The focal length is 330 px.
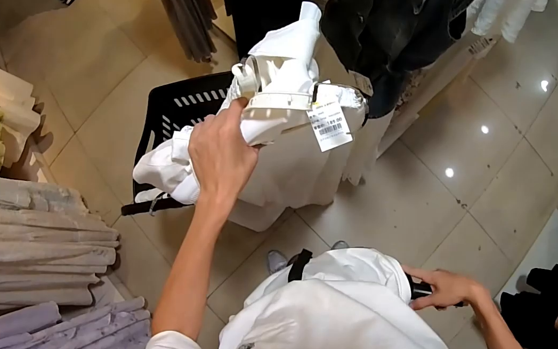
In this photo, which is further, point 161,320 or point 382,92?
point 382,92

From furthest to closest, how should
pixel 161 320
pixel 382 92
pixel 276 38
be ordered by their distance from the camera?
pixel 382 92 → pixel 276 38 → pixel 161 320

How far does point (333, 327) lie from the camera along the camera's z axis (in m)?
0.33

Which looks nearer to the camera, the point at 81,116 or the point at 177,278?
the point at 177,278

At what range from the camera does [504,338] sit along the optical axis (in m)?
0.36

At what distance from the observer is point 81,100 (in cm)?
161.0

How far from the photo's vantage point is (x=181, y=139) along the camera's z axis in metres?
0.41

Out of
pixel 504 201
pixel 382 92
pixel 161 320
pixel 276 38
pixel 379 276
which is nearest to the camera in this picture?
pixel 161 320

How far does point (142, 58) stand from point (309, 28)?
149.8 centimetres

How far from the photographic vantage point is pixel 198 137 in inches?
15.73

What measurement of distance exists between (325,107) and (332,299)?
0.25 metres

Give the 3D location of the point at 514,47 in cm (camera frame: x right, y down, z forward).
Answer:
(130.7, -76.9, 141.0)

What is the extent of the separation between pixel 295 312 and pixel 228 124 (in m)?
0.24

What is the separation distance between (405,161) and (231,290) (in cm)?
97.9

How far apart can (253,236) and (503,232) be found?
1.22 meters

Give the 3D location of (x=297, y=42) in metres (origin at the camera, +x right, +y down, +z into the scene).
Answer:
(0.022, -0.185, 0.435)

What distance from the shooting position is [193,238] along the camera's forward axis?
38.8 cm

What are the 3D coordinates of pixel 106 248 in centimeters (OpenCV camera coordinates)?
(-74.4, 29.5, 123.6)

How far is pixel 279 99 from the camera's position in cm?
37.4

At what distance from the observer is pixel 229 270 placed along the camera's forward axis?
1.36m

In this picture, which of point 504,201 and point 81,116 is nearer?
point 504,201

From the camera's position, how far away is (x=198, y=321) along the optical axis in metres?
0.39

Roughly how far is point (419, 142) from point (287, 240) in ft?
2.50
